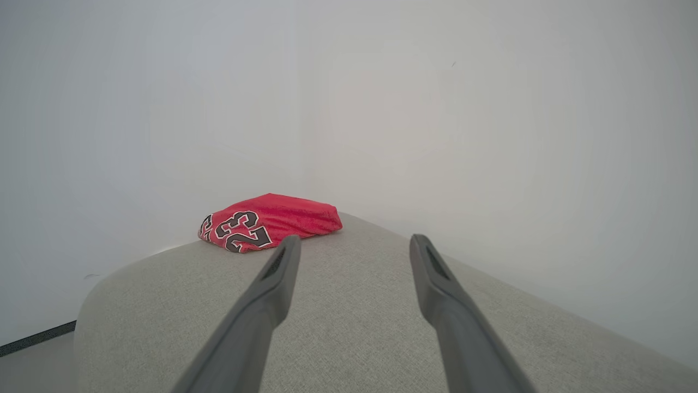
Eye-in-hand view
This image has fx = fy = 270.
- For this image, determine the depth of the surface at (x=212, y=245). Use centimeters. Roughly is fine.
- 51 centimeters.
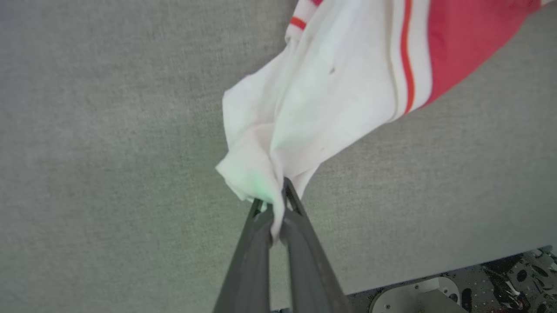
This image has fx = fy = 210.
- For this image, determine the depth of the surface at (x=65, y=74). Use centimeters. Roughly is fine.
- 14 centimeters.
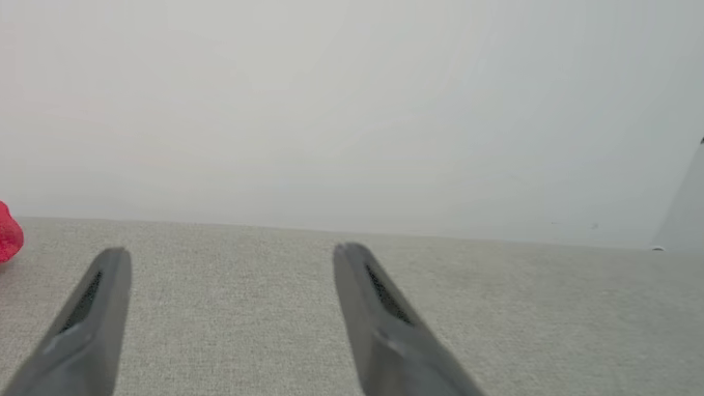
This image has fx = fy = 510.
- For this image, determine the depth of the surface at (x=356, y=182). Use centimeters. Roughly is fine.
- 67 centimeters.
